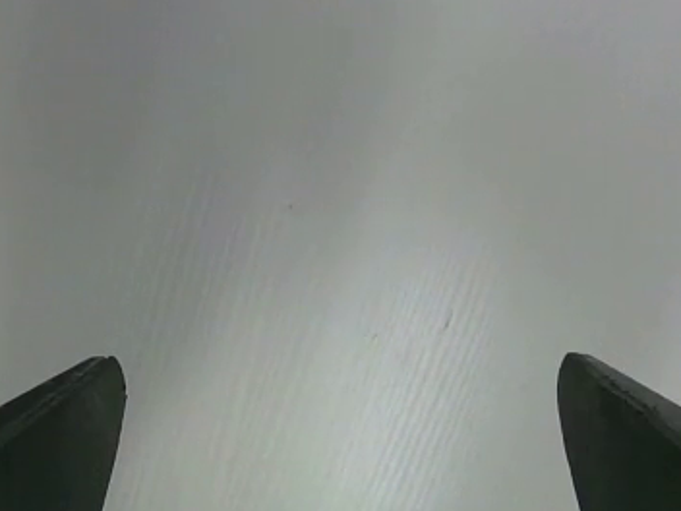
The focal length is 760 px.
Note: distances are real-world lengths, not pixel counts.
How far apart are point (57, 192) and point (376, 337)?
139mm

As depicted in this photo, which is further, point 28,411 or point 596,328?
point 596,328

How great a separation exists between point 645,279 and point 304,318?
15.8cm

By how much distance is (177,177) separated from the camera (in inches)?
11.36

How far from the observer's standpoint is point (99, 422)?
0.134 meters

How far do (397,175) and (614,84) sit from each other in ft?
0.340

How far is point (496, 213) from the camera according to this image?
0.322m

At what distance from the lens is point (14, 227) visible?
0.278 meters

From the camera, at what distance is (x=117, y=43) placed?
0.276 m

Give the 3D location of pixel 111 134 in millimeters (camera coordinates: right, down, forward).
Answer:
(-85, -45, 280)

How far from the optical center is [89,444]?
12.9cm

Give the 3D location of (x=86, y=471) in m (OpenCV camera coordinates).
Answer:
(-0.043, 0.037, 0.126)

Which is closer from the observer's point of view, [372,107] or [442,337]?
[372,107]

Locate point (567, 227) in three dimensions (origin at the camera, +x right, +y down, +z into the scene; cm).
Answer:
(9.9, -1.2, 33.1)

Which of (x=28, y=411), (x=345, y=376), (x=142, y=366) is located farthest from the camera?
(x=345, y=376)

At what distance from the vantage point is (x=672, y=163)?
1.111ft

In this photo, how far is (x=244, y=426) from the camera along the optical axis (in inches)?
12.28

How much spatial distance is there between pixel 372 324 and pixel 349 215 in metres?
0.047

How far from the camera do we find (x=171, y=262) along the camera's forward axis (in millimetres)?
293

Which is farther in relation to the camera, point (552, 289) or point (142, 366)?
point (552, 289)

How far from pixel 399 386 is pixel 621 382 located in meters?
0.205

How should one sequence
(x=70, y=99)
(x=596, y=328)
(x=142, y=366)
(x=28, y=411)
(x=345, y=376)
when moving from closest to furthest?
(x=28, y=411) → (x=70, y=99) → (x=142, y=366) → (x=345, y=376) → (x=596, y=328)

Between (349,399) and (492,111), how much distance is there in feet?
0.442
